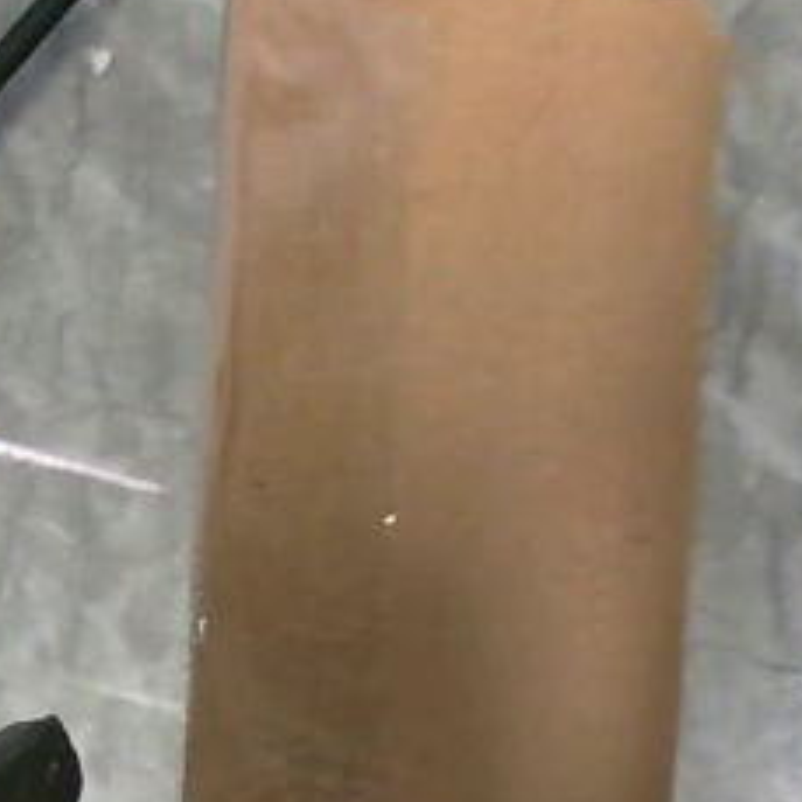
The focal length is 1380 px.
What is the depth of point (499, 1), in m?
0.138
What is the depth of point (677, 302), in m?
0.143
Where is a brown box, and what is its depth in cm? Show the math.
Position in the image: (467, 148)
Endpoints: (194, 689), (673, 719)
Span in pixels = √((673 - 194)² + (719 - 689)²) = 480 px
Physical span ≈ 4.9 cm
Distance from the camera = focal length · physical span / span in pixels = 1380 · 4.9 / 480 = 14.1 cm
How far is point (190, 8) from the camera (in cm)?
23.4
